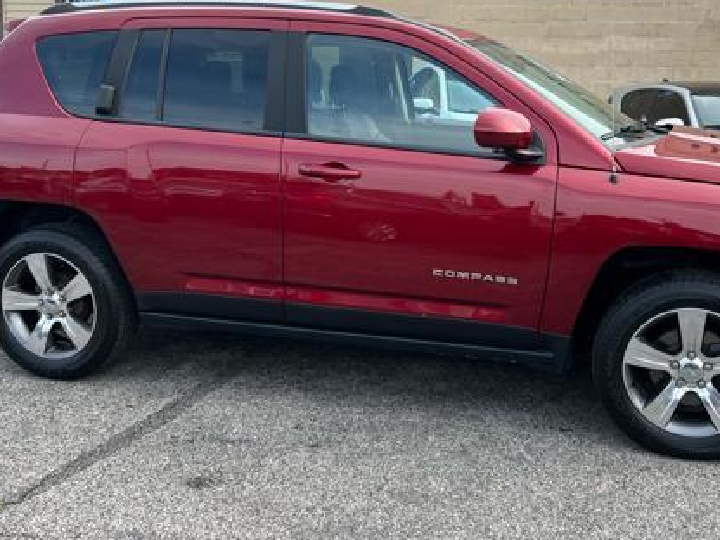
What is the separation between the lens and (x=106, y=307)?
437 centimetres

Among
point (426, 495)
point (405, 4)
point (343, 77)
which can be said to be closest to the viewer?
point (426, 495)

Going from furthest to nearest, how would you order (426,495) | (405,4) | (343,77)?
(405,4) → (343,77) → (426,495)

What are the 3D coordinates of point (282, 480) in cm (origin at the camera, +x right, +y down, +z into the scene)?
(-29, 80, 349)

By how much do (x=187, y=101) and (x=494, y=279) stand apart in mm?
1653

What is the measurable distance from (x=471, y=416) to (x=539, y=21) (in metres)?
11.3

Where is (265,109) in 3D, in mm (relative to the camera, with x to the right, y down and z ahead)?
(-424, -723, 4018)

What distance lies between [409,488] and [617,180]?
4.78 feet

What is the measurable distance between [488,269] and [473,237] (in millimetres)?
147

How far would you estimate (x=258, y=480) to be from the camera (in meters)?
3.50

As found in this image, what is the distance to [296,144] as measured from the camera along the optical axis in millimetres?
3924

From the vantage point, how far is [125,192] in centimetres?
419

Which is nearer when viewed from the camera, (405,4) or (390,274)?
(390,274)

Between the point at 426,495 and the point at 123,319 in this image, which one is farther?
the point at 123,319

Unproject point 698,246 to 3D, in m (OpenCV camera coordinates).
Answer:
(1.33, -0.09, 3.41)

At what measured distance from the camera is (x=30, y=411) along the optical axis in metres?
4.20

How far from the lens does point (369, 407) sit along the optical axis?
4.17m

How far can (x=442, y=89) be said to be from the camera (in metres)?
3.84

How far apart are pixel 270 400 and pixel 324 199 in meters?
1.03

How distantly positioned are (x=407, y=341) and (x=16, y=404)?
185 centimetres

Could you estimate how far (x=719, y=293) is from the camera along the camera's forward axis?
11.3 ft

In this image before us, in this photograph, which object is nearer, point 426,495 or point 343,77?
point 426,495

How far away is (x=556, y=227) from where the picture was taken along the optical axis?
356 cm
